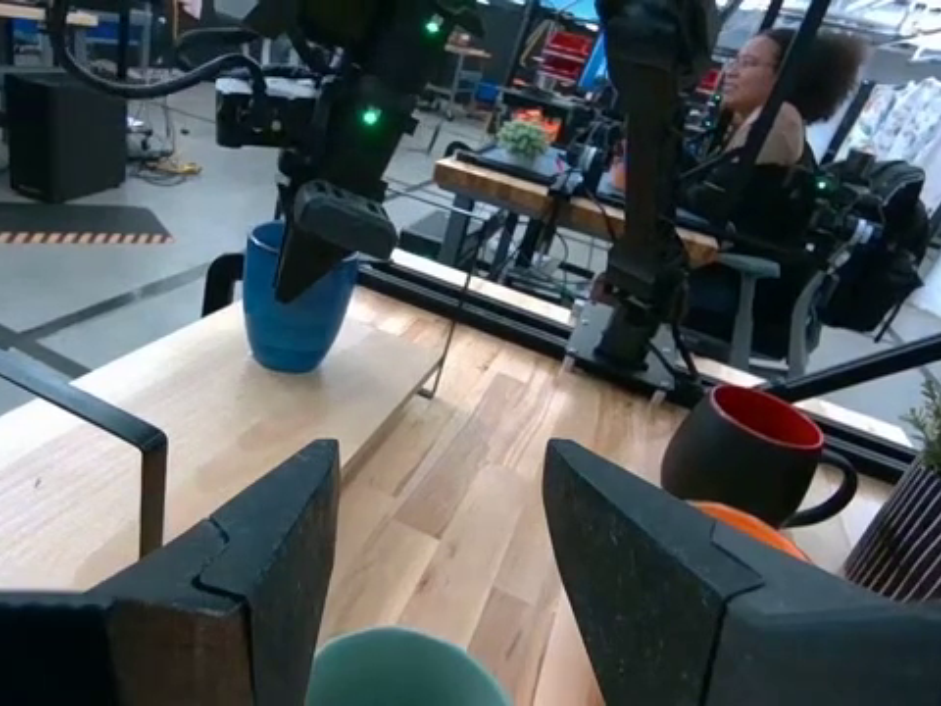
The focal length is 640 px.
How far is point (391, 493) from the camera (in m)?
0.484
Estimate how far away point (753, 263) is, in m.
1.494
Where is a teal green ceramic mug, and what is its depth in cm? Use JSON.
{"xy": [385, 665], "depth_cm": 25.5}
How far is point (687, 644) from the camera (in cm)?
6.5
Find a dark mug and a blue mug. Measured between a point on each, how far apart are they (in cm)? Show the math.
Dark mug: pixel (743, 457), depth ≈ 46.1 cm
Blue mug: pixel (295, 326), depth ≈ 48.1 cm
Gap across the image ≈ 34.4 cm
Depth gap = 48.1 - 46.1 = 2.0 cm
Distance = √(gap across the image² + depth gap²) = √(34.4² + 2.0²) = 34.5 cm
